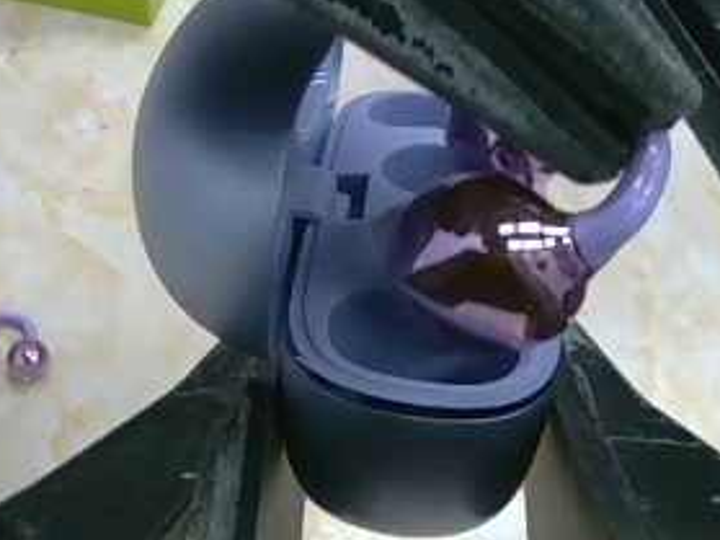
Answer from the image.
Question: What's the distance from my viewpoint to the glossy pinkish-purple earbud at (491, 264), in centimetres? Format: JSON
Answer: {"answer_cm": 9.4}

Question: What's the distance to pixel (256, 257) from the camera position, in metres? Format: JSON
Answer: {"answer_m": 0.104}

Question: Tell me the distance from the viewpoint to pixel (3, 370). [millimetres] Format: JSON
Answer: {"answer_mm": 356}

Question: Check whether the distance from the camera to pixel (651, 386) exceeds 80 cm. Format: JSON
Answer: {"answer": false}

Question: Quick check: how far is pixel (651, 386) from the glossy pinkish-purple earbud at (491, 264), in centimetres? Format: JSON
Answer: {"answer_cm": 29.2}

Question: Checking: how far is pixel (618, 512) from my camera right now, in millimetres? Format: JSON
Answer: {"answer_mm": 86}

